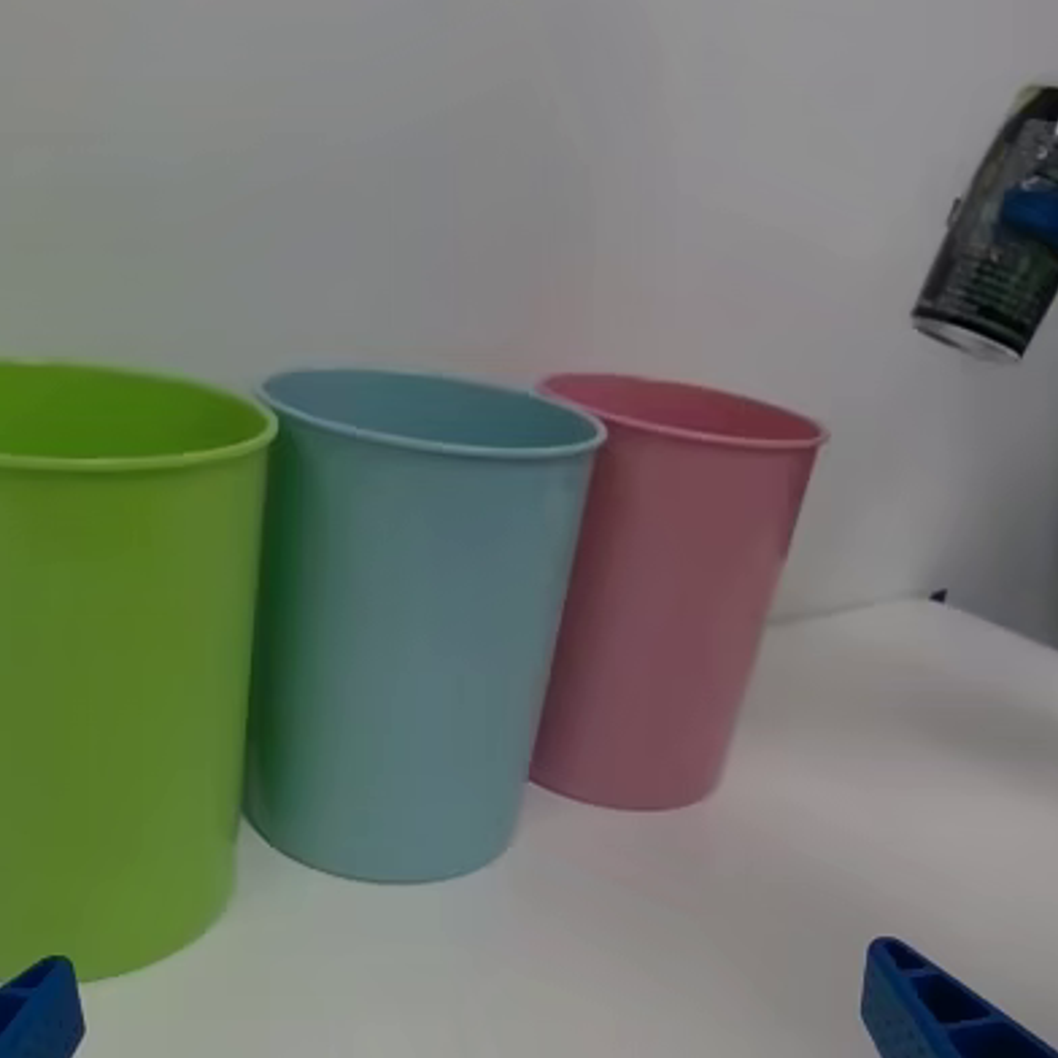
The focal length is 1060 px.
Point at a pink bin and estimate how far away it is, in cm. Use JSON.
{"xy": [662, 597], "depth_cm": 56.2}
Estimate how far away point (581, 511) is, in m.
0.517
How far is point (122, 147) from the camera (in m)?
0.476
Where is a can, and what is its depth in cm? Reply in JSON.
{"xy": [1002, 233], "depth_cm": 44.0}
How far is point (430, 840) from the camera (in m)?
0.518
